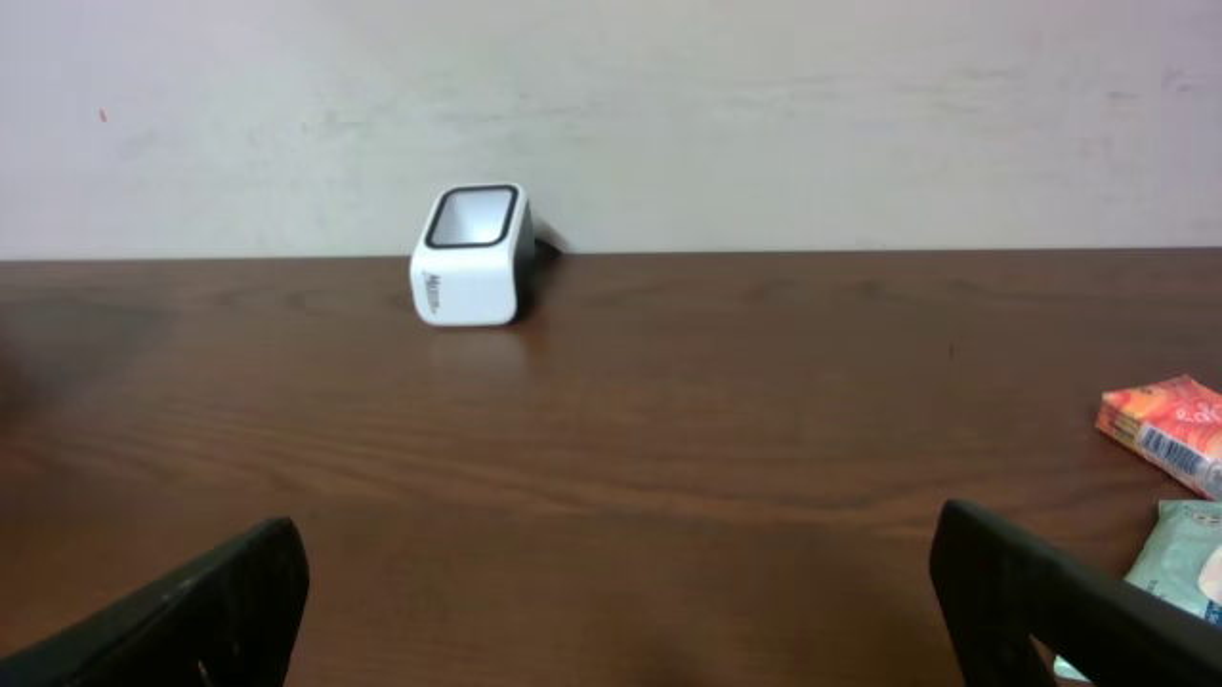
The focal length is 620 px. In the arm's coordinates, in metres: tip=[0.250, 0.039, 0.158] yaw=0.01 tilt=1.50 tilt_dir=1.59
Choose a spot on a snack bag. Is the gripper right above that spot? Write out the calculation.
Snack bag: at (1159, 418)
Where the gripper would land: below the image
Gap right in the image ≈ 0.279 m
Gap up in the image ≈ 0.204 m
Image right, in the arm's axes = (cos(yaw), sin(yaw)) = (cos(0.01), sin(0.01)) = (1.000, 0.010)
Image up, in the arm's axes = (-sin(yaw), cos(yaw)) = (-0.010, 1.000)
Move = gap right × image right + gap up × image up = 0.279 × (1.000, 0.010) + 0.204 × (-0.010, 1.000) = (0.277, 0.207) m
New position = tip + move = (0.250, 0.039) + (0.277, 0.207) = (0.527, 0.246) m
Length of the move = √(0.277² + 0.207²) = 0.346 m
Lined up (within 0.02 m)? 0.346 ≥ 0.02, so no
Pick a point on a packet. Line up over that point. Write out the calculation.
Packet: at (1173, 571)
Where the gripper would land: below the image
Gap right in the image ≈ 0.218 m
Gap up in the image ≈ 0.113 m
Image right, in the arm's axes = (cos(yaw), sin(yaw)) = (cos(0.01), sin(0.01)) = (1.000, 0.010)
Image up, in the arm's axes = (-sin(yaw), cos(yaw)) = (-0.010, 1.000)
Move = gap right × image right + gap up × image up = 0.218 × (1.000, 0.010) + 0.113 × (-0.010, 1.000) = (0.217, 0.115) m
New position = tip + move = (0.250, 0.039) + (0.217, 0.115) = (0.467, 0.154) m
Length of the move = √(0.217² + 0.115²) = 0.246 m
Lined up before the move (within 0.02 m)? 0.246 ≥ 0.02, so no
